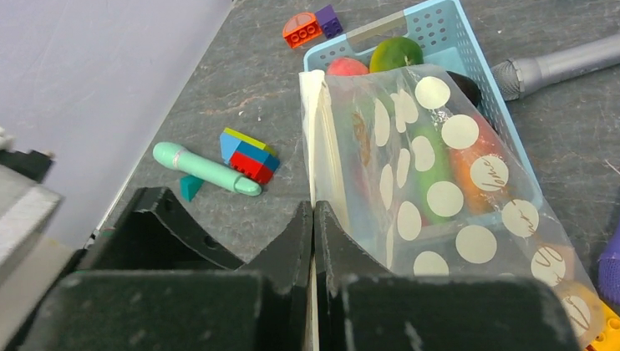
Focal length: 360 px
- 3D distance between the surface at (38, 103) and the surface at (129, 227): 0.588 m.
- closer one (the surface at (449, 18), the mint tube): The surface at (449, 18).
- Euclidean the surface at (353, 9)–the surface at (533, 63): 0.329 m.
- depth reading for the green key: No green key in view.
